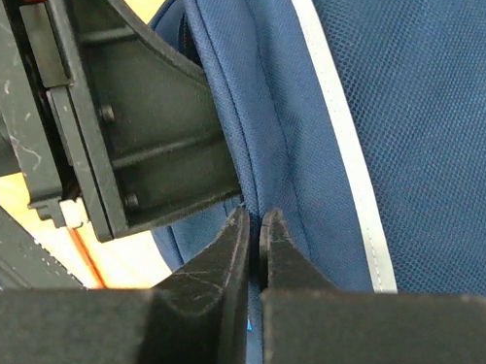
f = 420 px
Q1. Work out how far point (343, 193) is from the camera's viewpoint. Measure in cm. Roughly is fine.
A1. About 16 centimeters from the camera.

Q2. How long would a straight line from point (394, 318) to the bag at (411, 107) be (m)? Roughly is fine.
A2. It's about 0.14 meters.

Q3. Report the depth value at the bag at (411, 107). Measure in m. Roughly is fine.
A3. Its depth is about 0.16 meters.

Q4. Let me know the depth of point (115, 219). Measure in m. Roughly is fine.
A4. Its depth is about 0.13 meters.

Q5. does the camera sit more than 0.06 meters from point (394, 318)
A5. no

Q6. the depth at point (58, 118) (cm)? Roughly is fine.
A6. 13 centimeters from the camera.

